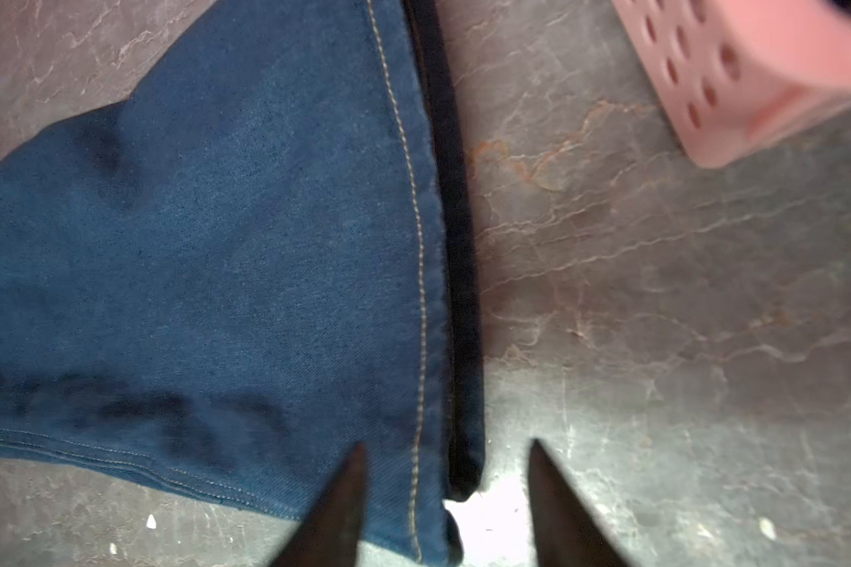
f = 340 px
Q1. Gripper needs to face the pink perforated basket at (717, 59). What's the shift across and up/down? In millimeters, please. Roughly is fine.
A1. right: 67 mm; up: 92 mm

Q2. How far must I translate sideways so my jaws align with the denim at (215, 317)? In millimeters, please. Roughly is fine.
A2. left: 114 mm

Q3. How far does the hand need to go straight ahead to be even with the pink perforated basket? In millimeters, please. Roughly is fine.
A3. about 30 mm

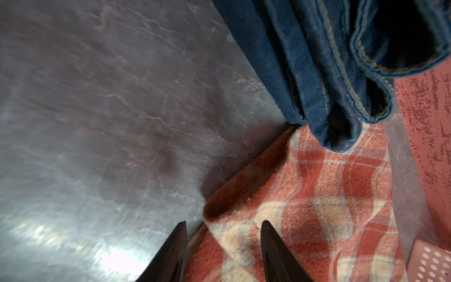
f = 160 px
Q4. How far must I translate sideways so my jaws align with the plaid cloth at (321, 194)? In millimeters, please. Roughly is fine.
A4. right: 115 mm

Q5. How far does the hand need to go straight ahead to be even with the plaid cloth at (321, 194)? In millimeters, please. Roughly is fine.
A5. about 75 mm

